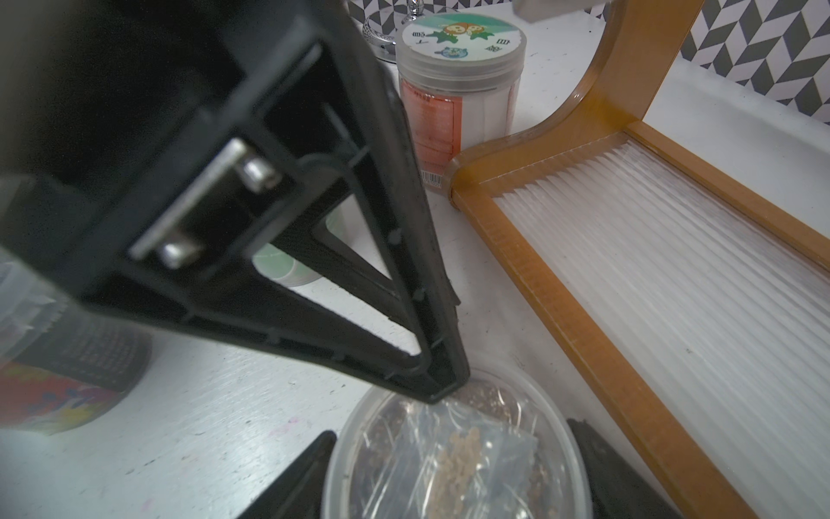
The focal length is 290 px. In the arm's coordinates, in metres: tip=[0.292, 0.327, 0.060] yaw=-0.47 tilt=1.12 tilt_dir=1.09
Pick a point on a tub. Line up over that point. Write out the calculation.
Tub: pixel (458, 467)
Where the gripper would land: (445, 436)
Offset right in the image ≈ 0.004 m
Offset up in the image ≈ -0.007 m
Image right, in the arm's axes = (cos(yaw), sin(yaw)) = (cos(-0.47), sin(-0.47)) = (0.892, -0.453)
Image up, in the arm's axes = (-sin(yaw), cos(yaw)) = (0.453, 0.892)
Move = offset right × image right + offset up × image up = 0.004 × (0.892, -0.453) + (-0.007) × (0.453, 0.892) = (0.000, -0.008) m
Target = tip + move = (0.292, 0.327) + (0.000, -0.008) = (0.292, 0.319) m
Distance to move = √(0.000² + (-0.008)²) = 0.008 m
Lined up already (within 0.02 m)? 0.008 < 0.02, so yes
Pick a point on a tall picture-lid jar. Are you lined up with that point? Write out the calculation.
Tall picture-lid jar: pixel (462, 81)
Where the gripper would land: (445, 436)
Offset right in the image ≈ 0.012 m
Offset up in the image ≈ 0.171 m
Image right, in the arm's axes = (cos(yaw), sin(yaw)) = (cos(-0.47), sin(-0.47)) = (0.892, -0.453)
Image up, in the arm's axes = (-sin(yaw), cos(yaw)) = (0.453, 0.892)
Move = offset right × image right + offset up × image up = 0.012 × (0.892, -0.453) + 0.171 × (0.453, 0.892) = (0.088, 0.147) m
Target = tip + move = (0.292, 0.327) + (0.088, 0.147) = (0.380, 0.474) m
Distance to move = √(0.088² + 0.147²) = 0.171 m
Lined up (within 0.02 m)? 0.171 ≥ 0.02, so no
